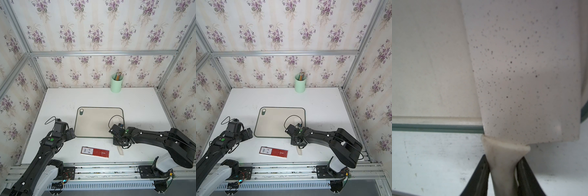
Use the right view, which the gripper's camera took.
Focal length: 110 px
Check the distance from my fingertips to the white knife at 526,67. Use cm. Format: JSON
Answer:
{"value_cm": 7.5}
